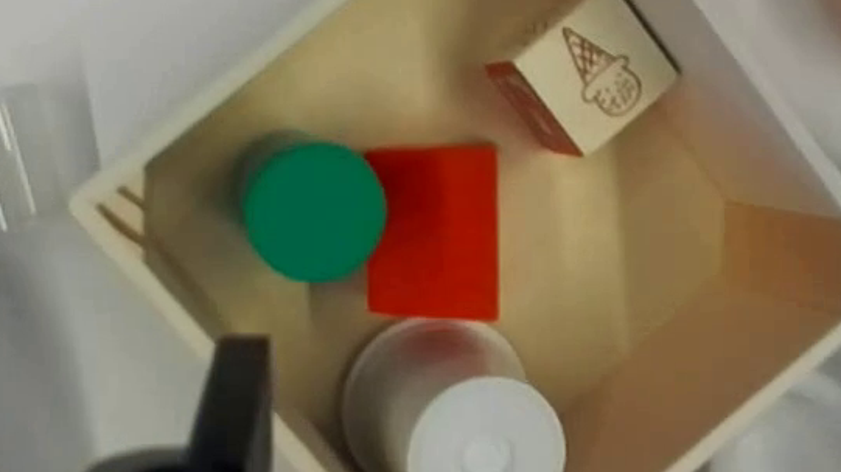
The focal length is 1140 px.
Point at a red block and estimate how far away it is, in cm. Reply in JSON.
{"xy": [431, 270], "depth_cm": 26.8}
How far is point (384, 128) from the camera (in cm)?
29.7
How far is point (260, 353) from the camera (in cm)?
14.8
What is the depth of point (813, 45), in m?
0.316
